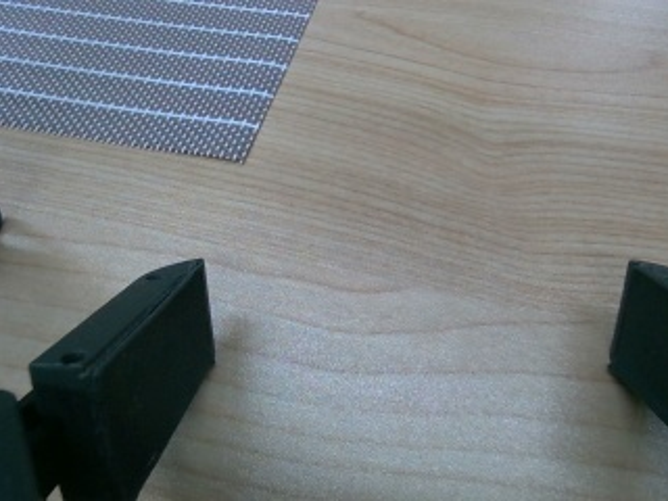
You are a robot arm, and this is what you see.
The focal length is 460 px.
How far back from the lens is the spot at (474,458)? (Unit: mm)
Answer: I'd estimate 89 mm.
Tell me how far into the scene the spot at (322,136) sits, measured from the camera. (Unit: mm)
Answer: Approximately 129 mm.
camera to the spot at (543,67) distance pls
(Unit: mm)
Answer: The camera is 136 mm from the spot at (543,67).
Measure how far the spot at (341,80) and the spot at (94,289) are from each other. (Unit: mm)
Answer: Just about 89 mm.
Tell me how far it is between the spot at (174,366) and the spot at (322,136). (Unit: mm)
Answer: About 78 mm apart.
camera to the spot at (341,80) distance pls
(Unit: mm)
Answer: 139 mm, roughly.
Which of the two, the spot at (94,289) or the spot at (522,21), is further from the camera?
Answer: The spot at (522,21) is the more distant one.
